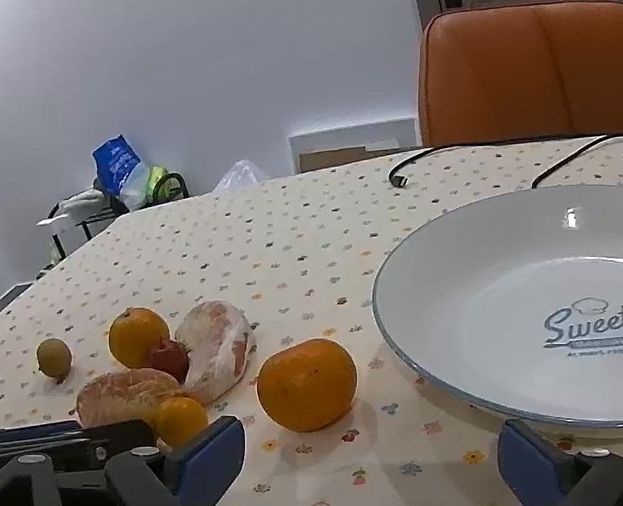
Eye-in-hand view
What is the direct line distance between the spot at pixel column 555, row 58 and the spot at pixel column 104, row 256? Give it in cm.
63.6 cm
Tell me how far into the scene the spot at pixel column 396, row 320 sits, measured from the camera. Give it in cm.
22.5 cm
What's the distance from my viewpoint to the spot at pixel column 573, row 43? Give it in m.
0.636 m
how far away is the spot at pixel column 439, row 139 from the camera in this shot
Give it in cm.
57.8 cm
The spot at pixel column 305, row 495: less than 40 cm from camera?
yep
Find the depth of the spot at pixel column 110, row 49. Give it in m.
1.862 m
